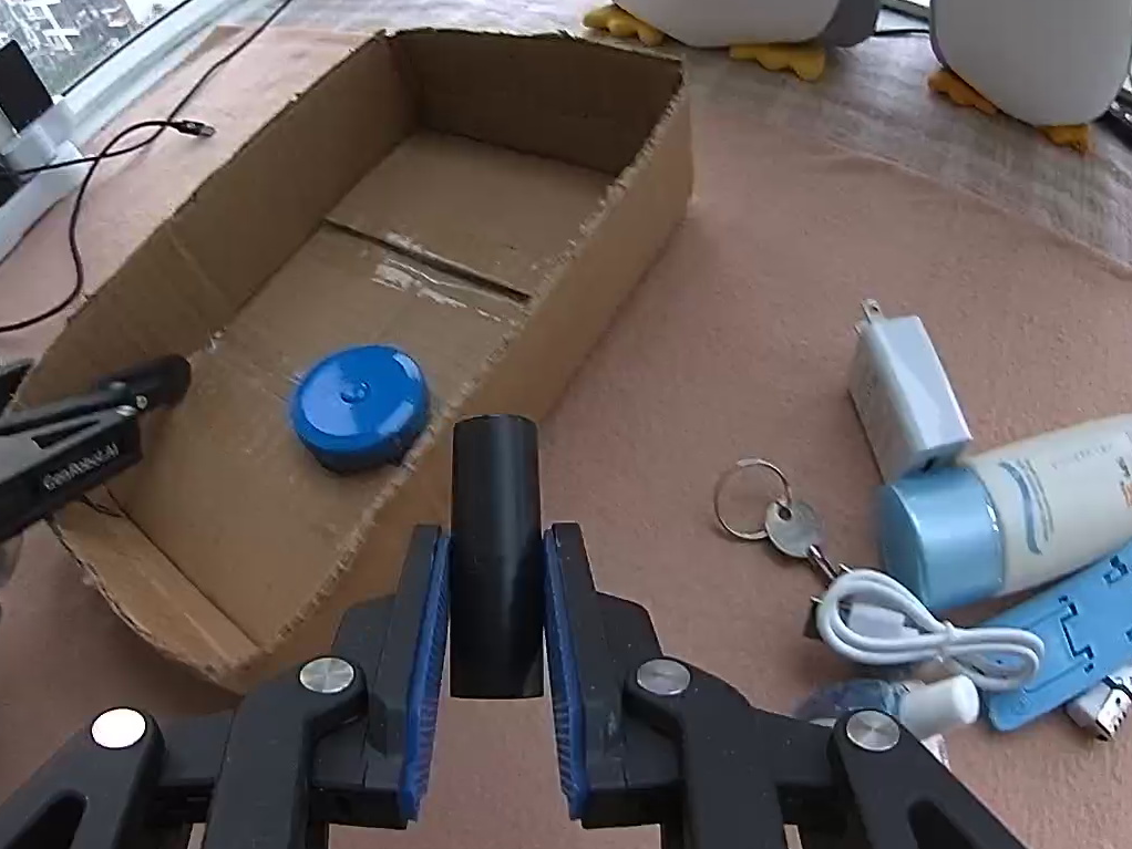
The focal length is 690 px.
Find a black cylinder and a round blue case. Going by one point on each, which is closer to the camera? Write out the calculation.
Black cylinder: pixel (494, 552), depth ≈ 11.4 cm
Round blue case: pixel (361, 409), depth ≈ 23.3 cm
Depths: 11.4 < 23.3
Answer: black cylinder
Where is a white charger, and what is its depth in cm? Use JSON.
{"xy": [907, 392], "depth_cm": 17.9}
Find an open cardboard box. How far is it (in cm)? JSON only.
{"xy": [603, 276], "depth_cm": 21.7}
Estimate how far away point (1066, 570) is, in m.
0.150
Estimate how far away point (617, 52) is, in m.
0.249
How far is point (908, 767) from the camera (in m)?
0.056
